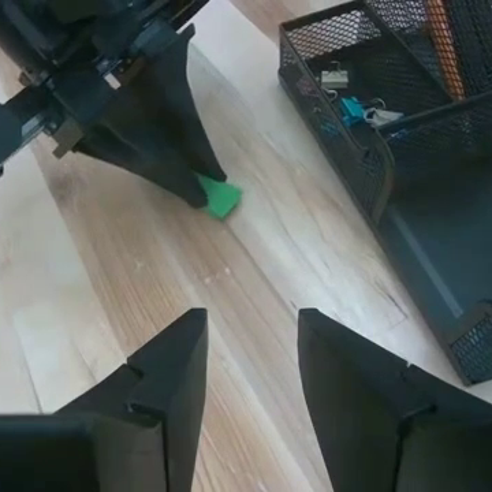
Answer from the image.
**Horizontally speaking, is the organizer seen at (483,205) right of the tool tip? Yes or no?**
Yes

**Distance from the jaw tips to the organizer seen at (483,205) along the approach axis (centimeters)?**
11.8 cm

